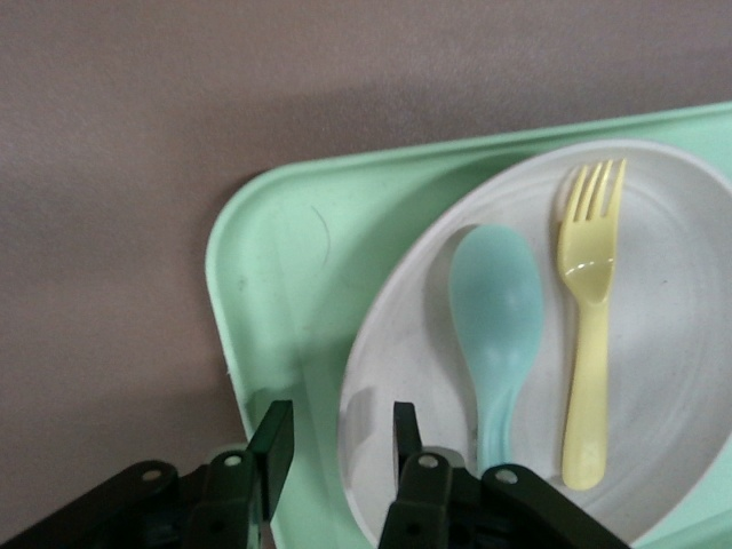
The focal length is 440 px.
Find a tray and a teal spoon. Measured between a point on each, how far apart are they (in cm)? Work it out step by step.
Tray: pixel (309, 240), depth ≈ 14.8 cm
Teal spoon: pixel (496, 300), depth ≈ 15.3 cm
Difference in the image plane ≈ 6.7 cm
Depth difference = 15.3 − 14.8 = 0.5 cm
Straight-line distance = √(difference in the image plane² + depth difference²) = √(6.7² + 0.5²) = 6.7 cm
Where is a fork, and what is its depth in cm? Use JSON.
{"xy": [588, 231], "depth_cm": 16.8}
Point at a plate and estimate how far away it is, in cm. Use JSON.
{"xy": [669, 359], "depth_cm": 20.2}
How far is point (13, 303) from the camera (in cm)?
13.3
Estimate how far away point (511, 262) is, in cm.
15.3
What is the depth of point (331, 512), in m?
0.174
